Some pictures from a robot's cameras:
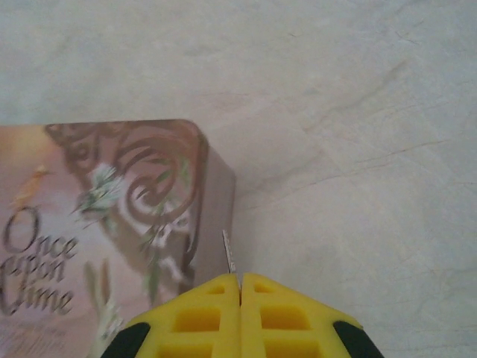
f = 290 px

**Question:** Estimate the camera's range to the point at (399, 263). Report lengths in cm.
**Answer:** 19.4 centimeters

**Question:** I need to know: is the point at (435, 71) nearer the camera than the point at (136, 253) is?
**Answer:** no

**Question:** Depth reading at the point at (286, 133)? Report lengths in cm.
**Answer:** 23.9 centimeters

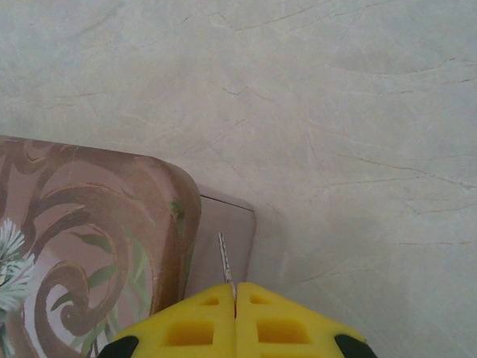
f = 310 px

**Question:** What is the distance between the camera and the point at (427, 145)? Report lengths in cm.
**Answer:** 14.2 centimeters

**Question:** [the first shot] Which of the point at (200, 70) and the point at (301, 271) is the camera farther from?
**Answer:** the point at (200, 70)

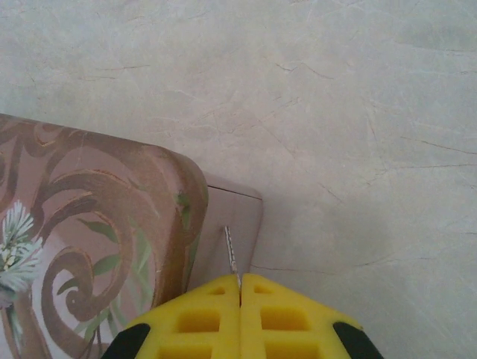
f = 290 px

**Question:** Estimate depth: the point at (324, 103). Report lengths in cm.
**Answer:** 14.9 centimeters

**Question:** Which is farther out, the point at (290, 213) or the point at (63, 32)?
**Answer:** the point at (63, 32)

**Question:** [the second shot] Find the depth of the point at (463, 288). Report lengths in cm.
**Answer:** 12.9 centimeters

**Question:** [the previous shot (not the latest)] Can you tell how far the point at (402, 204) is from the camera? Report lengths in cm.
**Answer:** 14.1 centimeters

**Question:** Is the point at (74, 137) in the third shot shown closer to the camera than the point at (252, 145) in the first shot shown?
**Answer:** yes

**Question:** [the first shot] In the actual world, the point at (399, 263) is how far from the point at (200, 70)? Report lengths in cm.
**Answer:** 23.0 centimeters

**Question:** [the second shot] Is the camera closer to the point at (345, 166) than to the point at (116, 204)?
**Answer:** no

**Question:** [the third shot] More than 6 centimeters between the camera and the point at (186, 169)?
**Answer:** yes

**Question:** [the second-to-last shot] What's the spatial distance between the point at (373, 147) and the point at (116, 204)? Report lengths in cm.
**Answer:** 11.9 centimeters

